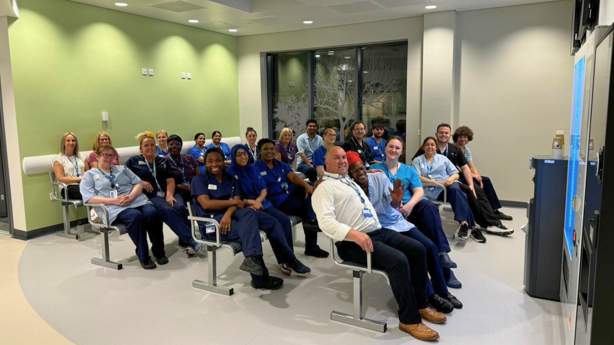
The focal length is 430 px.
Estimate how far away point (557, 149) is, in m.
3.346
